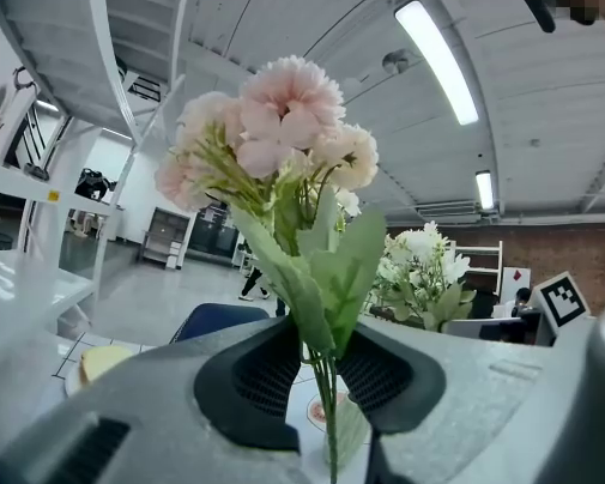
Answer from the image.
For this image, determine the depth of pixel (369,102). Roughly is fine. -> 169 centimetres
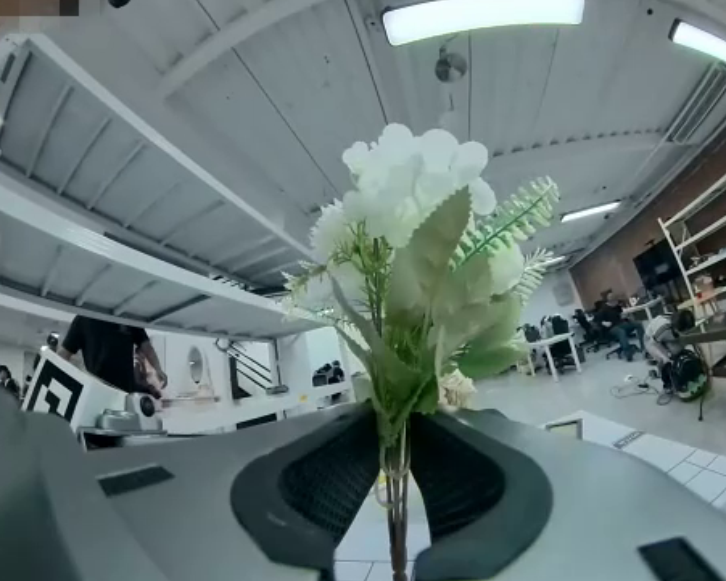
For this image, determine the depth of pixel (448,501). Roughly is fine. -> 7 centimetres
